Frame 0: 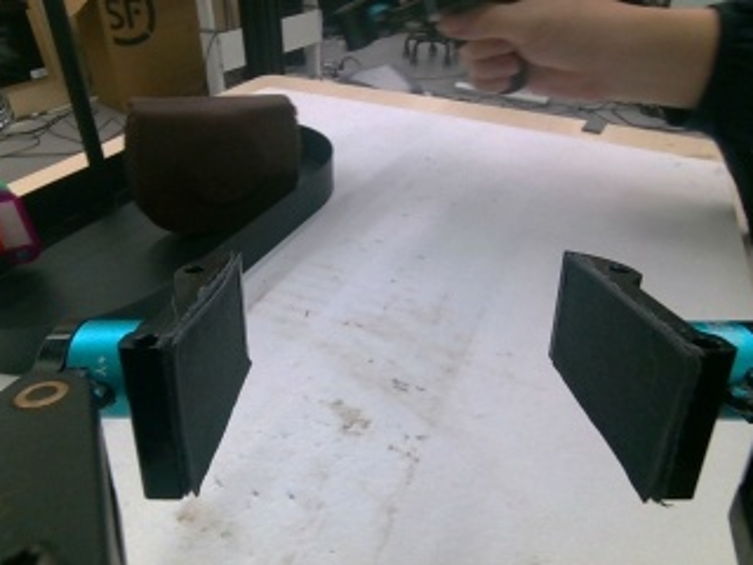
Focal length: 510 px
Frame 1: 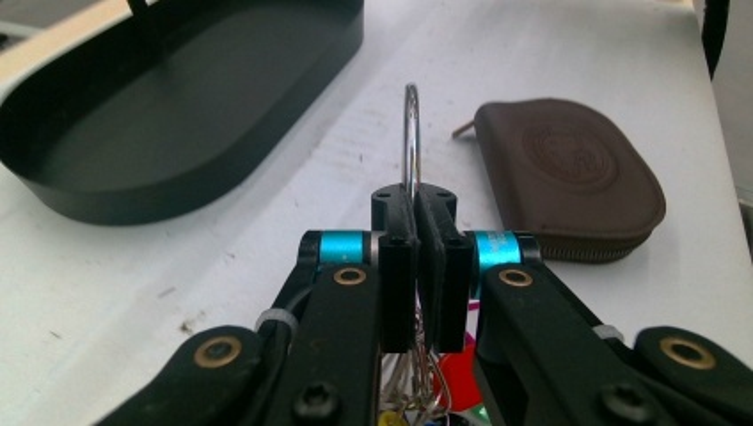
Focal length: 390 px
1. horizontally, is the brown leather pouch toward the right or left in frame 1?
right
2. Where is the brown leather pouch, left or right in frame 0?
left
